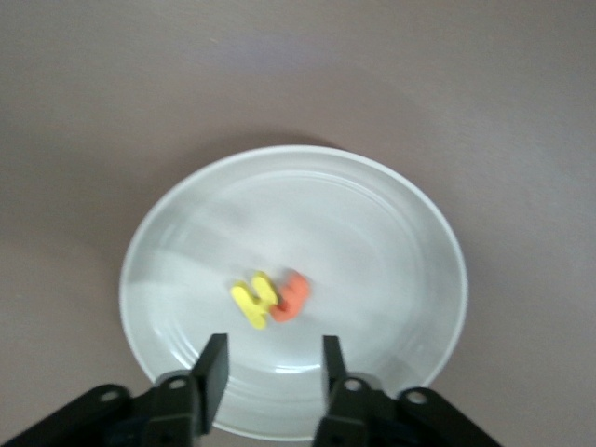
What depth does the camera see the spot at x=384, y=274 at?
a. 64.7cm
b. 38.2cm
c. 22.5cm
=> c
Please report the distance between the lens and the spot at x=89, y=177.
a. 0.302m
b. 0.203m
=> b
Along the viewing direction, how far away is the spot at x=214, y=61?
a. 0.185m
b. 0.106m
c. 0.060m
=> a
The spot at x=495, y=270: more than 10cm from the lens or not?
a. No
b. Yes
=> b
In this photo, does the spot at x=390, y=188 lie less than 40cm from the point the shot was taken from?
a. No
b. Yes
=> b
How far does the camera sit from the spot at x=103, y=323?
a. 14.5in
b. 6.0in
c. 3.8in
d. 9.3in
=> d
